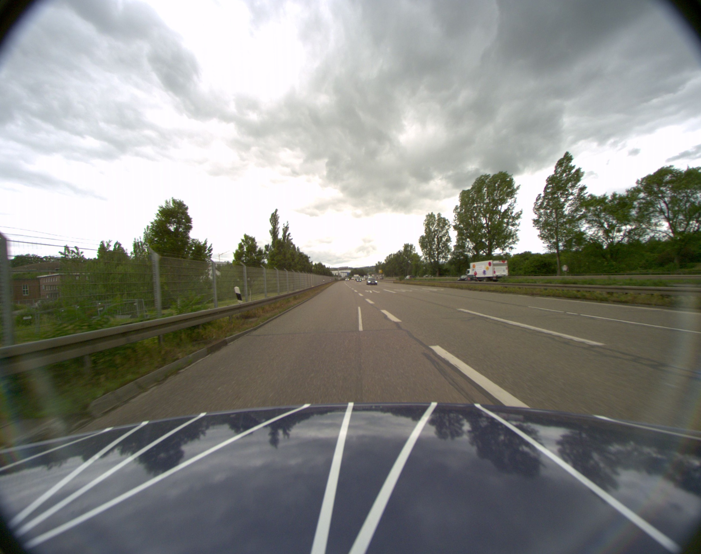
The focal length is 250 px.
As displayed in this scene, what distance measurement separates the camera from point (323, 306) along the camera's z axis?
555 inches

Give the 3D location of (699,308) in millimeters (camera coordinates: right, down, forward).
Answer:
(6405, 522, 4540)

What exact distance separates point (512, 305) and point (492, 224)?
47029mm

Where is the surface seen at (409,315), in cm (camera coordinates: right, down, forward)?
(226, 142, 977)

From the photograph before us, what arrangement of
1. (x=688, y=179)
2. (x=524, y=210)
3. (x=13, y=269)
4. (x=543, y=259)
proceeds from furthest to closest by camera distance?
(x=524, y=210) → (x=543, y=259) → (x=688, y=179) → (x=13, y=269)

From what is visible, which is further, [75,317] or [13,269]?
[75,317]

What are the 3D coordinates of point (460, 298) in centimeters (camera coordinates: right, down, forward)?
(685, 119, 1545)

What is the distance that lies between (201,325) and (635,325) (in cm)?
1186

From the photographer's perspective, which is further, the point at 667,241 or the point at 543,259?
the point at 543,259

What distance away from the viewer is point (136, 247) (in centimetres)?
3471

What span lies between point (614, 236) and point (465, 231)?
31609 mm

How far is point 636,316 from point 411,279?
35.7 metres

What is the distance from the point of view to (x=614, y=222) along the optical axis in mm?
31031

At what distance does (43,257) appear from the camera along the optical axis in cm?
366

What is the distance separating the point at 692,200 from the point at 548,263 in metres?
22.1

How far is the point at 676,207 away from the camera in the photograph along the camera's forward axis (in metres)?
27.8

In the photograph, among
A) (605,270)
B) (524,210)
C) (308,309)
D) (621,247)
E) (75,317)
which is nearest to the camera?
(75,317)

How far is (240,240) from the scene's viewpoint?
17925mm

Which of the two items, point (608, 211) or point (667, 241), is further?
point (608, 211)

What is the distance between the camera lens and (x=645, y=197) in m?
30.1

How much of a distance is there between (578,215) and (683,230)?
12.0 m

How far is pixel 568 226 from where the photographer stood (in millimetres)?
36723

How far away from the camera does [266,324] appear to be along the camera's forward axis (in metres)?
8.89
